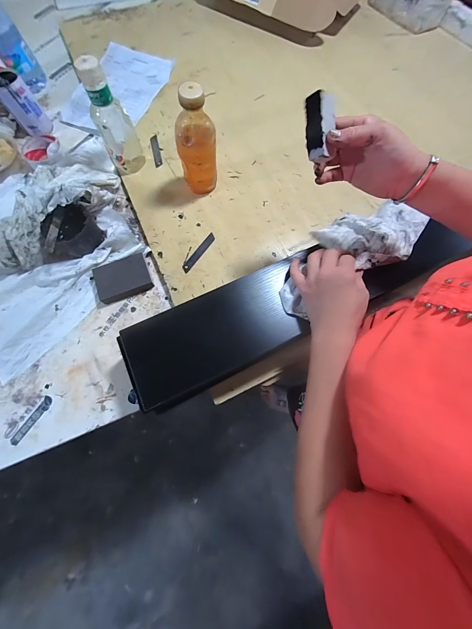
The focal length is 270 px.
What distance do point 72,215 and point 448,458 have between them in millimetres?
639

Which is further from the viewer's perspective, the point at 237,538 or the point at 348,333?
the point at 237,538

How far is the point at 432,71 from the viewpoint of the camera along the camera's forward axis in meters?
0.678

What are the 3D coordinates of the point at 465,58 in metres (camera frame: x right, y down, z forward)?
(0.659, -0.742, 0.685)

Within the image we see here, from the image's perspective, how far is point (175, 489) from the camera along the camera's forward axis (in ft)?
3.973

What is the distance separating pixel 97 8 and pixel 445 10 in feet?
3.441

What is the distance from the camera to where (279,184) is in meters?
0.577

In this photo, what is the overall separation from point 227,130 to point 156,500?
139.5 cm

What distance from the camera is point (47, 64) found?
66.9 cm

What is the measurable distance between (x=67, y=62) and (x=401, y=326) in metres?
1.063

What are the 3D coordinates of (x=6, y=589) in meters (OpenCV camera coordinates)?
(-0.879, 1.034, 1.141)

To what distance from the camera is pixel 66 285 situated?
0.511 m

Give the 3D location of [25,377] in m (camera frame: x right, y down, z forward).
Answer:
(-0.366, 0.104, 0.479)

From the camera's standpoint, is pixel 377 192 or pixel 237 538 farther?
pixel 237 538

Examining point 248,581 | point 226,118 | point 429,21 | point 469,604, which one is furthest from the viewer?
point 248,581

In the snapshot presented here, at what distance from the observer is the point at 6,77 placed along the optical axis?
522 millimetres

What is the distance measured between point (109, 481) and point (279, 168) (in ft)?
4.452

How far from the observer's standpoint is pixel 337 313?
1.118ft

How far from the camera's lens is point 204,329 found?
415mm

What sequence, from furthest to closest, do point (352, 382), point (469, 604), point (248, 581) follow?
point (248, 581), point (352, 382), point (469, 604)

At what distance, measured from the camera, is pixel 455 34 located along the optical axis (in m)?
0.693

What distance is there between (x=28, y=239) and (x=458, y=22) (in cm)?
126.4

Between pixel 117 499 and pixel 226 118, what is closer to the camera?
pixel 226 118
